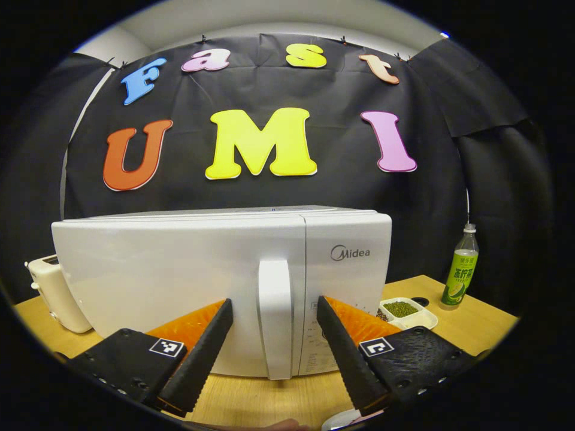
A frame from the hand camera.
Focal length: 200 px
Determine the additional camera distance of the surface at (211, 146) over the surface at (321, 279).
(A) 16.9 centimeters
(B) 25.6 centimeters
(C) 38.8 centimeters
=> (C)
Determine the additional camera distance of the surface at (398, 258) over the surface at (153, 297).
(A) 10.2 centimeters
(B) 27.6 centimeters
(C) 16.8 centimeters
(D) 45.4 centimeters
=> (D)
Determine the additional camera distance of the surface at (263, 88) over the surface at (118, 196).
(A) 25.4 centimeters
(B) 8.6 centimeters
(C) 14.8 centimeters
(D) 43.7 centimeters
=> (B)
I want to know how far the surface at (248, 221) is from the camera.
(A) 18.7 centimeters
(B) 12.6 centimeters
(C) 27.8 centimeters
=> (B)
